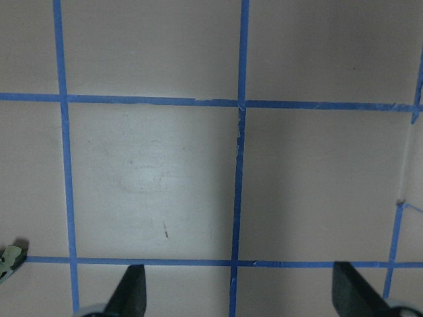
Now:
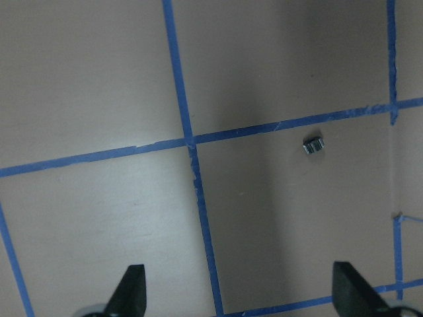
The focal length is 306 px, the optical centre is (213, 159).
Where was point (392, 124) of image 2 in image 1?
[412, 123]
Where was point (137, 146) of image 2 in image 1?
[196, 99]
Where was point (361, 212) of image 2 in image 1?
[370, 194]
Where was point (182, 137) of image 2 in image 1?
[236, 99]
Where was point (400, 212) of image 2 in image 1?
[405, 200]
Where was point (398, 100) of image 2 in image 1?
[420, 103]
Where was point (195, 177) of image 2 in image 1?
[239, 136]
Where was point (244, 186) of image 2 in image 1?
[278, 151]
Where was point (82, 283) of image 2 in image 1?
[122, 209]
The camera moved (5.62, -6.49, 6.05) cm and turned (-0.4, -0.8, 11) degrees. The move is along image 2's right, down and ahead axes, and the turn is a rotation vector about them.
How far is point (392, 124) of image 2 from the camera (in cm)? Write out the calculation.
In image 1: (412, 123)
Lens distortion: small
With the camera's turn undone = (412, 123) rotated by (0.4, 0.8, -11) degrees = (407, 82)
Shift in y = 82 - 124 = -42 px
Pixels from centre = 82 - 159 = -77 px
Depth = (focal length * move down - pixels from centre * move ahead) / shift = (306 * (-6.49) - (-77) * 6.05) / (-42) = (-1985.94 - (-465.85)) / (-42) = -1520.09 / (-42) = 36.2 cm
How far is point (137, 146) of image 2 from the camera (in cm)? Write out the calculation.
In image 1: (196, 99)
Lens distortion: small
With the camera's turn undone = (196, 99) rotated by (0.4, 0.8, -11) degrees = (189, 101)
Shift in x = 189 - 137 = 52 px
Pixels from centre = 189 - 213 = -24 px
Depth = (focal length * move right - pixels from centre * move ahead) / shift = (306 * 5.62 - (-24) * 6.05) / 52 = (1719.72 - (-145.2)) / 52 = 1864.92 / 52 = 35.9 cm
